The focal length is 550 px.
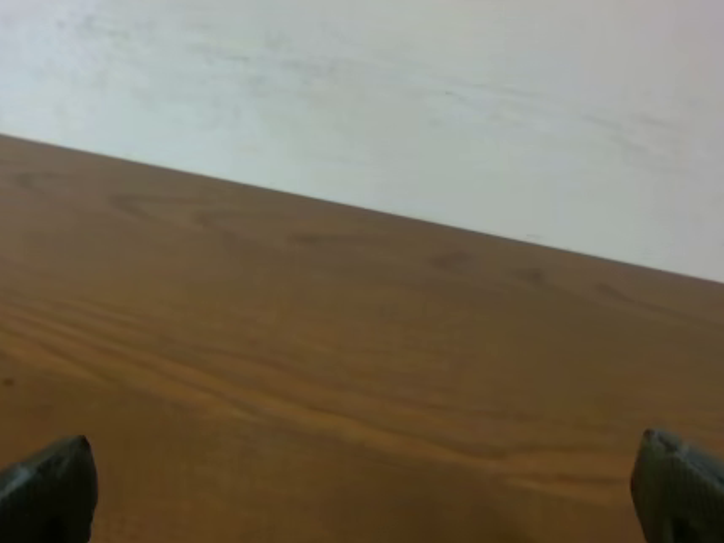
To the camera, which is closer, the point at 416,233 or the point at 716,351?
the point at 716,351

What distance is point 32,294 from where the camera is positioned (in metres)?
0.396

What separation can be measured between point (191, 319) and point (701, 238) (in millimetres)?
502

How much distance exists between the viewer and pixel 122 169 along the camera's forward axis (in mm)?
612

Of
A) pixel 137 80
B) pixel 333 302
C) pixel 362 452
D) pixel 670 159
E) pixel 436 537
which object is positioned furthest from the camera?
pixel 137 80

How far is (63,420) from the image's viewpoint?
30.2 cm

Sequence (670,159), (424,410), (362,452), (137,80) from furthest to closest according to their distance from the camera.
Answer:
(137,80), (670,159), (424,410), (362,452)

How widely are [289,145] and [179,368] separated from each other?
317 millimetres

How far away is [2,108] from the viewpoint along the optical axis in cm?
64.9

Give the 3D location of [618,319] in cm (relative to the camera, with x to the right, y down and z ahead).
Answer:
(22.9, 4.3, 48.7)

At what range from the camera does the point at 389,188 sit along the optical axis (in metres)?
0.595

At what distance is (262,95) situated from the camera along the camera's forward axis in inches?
22.70

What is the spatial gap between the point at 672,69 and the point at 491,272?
244mm

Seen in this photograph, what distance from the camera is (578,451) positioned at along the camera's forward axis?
1.114ft

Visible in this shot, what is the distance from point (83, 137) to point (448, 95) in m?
0.426

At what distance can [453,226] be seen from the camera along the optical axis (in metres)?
0.601

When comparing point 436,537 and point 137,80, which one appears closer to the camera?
point 436,537

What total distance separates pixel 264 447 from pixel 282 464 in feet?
0.050

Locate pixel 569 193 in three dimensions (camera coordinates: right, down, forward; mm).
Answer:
(212, -80, 561)

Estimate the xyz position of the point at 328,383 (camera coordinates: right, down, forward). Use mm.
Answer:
(-22, 74, 360)

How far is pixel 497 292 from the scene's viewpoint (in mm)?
496

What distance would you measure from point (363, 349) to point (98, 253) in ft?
0.787

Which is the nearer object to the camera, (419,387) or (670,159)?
(419,387)
